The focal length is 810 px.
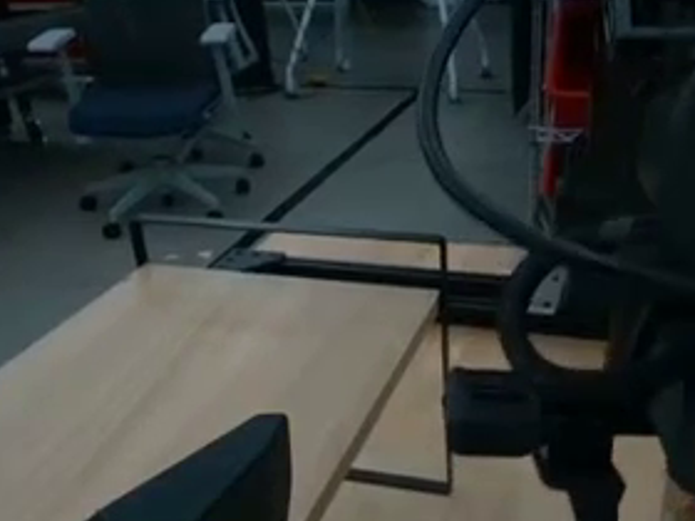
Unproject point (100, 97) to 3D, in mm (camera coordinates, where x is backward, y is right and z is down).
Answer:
(-3232, -937, -619)

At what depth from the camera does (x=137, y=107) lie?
3.122 meters

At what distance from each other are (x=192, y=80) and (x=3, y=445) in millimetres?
3025

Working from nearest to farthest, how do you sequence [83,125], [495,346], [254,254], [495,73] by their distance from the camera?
[495,346] → [254,254] → [83,125] → [495,73]

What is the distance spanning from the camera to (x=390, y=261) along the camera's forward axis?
0.854 metres

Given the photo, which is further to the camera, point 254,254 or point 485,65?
point 485,65

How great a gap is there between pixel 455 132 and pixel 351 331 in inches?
147.61

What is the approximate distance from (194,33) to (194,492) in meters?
3.330

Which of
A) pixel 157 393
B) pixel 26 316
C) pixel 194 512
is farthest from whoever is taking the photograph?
pixel 26 316

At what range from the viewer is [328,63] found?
5.490m

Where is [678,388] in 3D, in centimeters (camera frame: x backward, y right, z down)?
(-25.4, 11.0, 4.2)

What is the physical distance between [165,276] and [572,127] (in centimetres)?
162.5

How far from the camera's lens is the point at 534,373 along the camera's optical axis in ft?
0.981

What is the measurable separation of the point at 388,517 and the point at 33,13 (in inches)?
145.07

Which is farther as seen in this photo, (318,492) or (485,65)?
(485,65)

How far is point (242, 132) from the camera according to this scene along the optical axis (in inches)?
161.83

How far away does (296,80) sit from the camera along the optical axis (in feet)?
17.457

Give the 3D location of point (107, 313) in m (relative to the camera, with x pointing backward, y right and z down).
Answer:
(-0.474, -0.136, 0.031)

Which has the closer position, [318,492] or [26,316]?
[318,492]

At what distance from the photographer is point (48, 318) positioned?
258.9 cm

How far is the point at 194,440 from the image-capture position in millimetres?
354

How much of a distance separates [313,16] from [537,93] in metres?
3.917

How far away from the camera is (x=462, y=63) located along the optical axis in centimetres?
509.3
